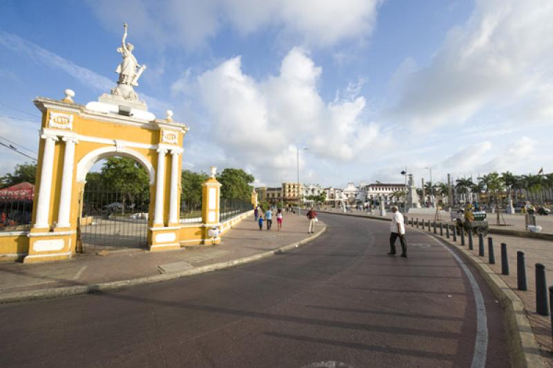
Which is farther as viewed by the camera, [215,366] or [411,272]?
[411,272]

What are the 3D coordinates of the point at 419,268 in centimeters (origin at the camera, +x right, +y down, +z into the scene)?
(408, 239, 692)

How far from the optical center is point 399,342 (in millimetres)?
3148

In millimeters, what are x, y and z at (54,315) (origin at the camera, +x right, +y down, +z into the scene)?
(-3902, 2300, 4273)

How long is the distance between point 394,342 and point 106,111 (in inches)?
455

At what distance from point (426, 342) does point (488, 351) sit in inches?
26.5

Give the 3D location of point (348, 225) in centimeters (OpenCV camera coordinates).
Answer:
(660, 380, 2247)

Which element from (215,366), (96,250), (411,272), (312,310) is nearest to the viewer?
(215,366)

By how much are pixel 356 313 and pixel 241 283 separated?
9.37 feet

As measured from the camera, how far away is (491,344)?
3.12 metres

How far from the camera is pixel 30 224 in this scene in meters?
8.20

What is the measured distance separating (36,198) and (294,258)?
896 cm

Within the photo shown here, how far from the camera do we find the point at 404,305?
434 cm

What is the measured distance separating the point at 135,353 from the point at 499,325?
16.7 feet

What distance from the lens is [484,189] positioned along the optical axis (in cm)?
6262

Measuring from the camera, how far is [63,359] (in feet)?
9.65

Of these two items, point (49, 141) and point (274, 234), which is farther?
point (274, 234)

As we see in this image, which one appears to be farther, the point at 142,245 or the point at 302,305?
the point at 142,245

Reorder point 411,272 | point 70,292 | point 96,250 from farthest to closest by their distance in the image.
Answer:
point 96,250 > point 411,272 > point 70,292

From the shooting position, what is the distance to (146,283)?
20.0 feet

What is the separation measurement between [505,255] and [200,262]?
823 centimetres

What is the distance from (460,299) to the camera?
15.2ft

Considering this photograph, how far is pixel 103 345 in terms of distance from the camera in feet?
10.6
